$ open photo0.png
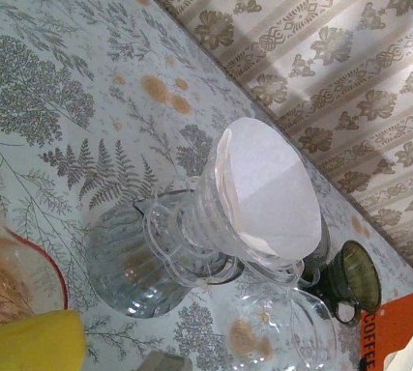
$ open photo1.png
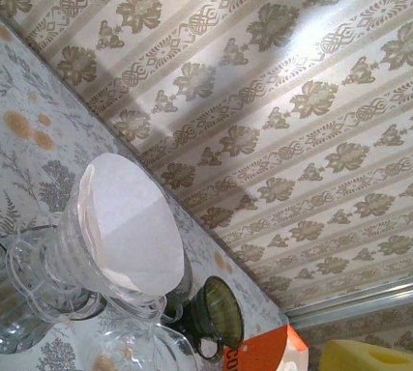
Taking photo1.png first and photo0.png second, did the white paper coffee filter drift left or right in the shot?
Right

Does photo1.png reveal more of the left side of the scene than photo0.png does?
No

